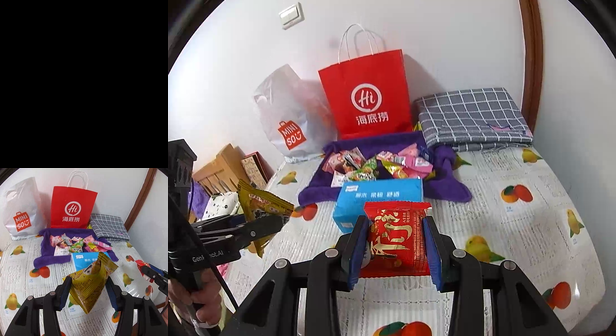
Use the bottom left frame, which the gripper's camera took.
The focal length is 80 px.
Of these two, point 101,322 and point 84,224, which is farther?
point 84,224

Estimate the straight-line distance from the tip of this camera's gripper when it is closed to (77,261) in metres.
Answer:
0.140

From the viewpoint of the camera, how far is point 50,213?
0.441 meters

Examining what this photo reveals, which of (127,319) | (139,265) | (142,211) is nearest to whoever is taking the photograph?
(127,319)

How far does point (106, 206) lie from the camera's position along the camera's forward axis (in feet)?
1.743

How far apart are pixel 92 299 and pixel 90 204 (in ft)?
1.418

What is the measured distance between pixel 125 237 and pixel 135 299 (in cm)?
59.0

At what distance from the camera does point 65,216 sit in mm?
392

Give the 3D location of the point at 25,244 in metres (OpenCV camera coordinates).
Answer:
(-0.301, -0.043, 0.329)

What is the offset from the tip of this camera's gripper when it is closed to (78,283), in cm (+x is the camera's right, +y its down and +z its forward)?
(-1.5, 0.0, -2.3)

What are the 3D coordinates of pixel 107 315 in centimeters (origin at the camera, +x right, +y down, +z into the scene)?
(7.7, 21.5, 19.8)

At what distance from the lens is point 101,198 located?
0.470m

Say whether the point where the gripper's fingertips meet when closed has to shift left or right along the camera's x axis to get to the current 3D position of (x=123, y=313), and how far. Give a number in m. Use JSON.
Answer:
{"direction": "right", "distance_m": 0.025}

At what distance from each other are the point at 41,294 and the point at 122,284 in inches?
12.74

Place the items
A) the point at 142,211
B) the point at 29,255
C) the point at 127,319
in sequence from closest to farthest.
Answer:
the point at 127,319 → the point at 29,255 → the point at 142,211

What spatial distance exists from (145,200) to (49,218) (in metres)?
0.825

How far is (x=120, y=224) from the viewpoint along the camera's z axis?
2.012 feet

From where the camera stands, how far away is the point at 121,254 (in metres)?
0.446

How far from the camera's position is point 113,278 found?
318 millimetres

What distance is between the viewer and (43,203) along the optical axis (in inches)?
14.91

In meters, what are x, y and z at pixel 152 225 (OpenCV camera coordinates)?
(0.578, -0.248, 0.460)

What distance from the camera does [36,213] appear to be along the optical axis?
29.1 centimetres

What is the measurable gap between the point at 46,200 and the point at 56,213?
0.145 metres

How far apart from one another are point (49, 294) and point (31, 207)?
1.197 ft

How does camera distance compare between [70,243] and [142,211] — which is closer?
[70,243]

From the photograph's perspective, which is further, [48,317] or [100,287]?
[100,287]

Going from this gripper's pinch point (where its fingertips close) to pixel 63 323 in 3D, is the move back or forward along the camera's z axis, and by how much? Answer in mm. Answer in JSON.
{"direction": "forward", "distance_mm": 30}
